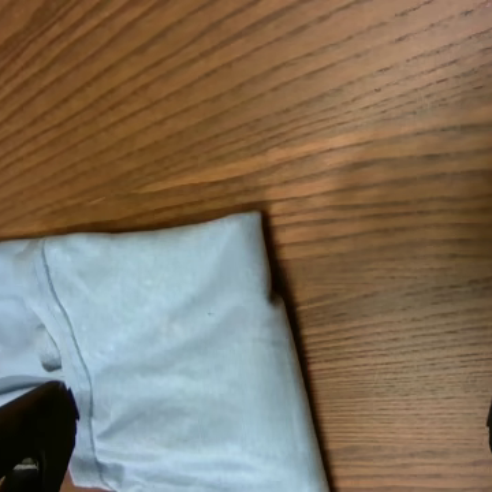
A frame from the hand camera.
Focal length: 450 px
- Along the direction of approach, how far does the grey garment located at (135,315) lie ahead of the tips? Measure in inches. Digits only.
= 5.4
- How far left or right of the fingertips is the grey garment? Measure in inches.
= left: 3.2
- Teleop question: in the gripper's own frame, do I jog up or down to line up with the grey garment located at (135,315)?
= down
